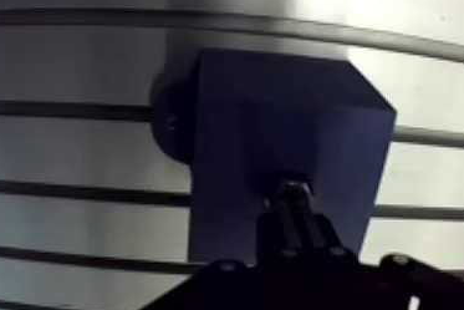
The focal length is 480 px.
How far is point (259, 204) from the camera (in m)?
0.184
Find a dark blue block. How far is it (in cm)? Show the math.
Location: (295, 118)
Edges: (193, 155), (385, 158)
Size in pixels = sqrt((385 - 193)^2 + (158 - 155)^2) = 192 px
Actual size ≈ 7.4 cm
Depth = focal length * actual size / size in pixels = 480 * 7.4 / 192 = 18.5 cm
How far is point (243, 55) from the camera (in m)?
0.216
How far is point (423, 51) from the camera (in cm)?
22.9
